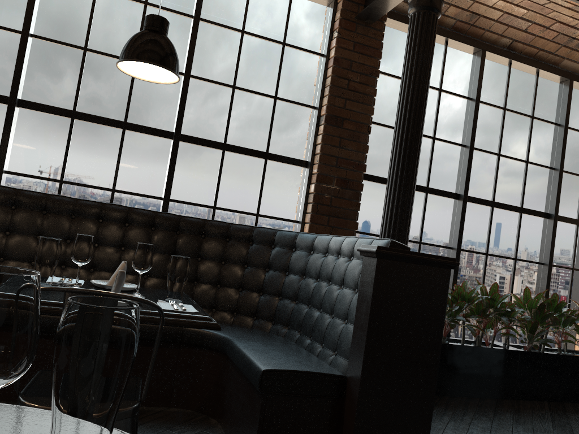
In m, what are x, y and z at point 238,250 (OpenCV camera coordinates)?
(-0.37, 0.25, 3.68)

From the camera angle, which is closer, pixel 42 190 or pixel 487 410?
pixel 42 190

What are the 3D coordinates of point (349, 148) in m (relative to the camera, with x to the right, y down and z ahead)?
(0.55, -0.62, 4.55)

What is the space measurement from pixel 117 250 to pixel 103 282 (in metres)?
0.97

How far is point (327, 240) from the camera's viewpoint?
3.28 meters

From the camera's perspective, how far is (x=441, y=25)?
5.04 meters

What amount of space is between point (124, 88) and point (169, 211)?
3.51ft

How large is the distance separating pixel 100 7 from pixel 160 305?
299 centimetres

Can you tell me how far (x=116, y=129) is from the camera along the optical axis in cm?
407

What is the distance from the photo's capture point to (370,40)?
4.63 meters

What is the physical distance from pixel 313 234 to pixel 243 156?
1.30m

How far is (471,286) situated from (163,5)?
3850mm

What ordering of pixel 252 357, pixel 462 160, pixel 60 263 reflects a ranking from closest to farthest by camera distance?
1. pixel 252 357
2. pixel 60 263
3. pixel 462 160

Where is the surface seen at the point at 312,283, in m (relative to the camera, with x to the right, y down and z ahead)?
(0.15, 0.43, 3.24)

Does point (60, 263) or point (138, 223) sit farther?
point (138, 223)

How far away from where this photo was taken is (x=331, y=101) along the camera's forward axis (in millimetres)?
4488

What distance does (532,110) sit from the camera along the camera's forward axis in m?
5.52

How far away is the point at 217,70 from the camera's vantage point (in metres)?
4.35

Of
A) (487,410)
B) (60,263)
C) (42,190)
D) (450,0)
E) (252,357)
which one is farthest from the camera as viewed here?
(450,0)

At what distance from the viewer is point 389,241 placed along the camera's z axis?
8.54 ft

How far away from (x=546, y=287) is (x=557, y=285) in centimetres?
26

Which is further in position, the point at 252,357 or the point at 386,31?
the point at 386,31

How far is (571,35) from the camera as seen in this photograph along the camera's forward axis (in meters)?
5.15
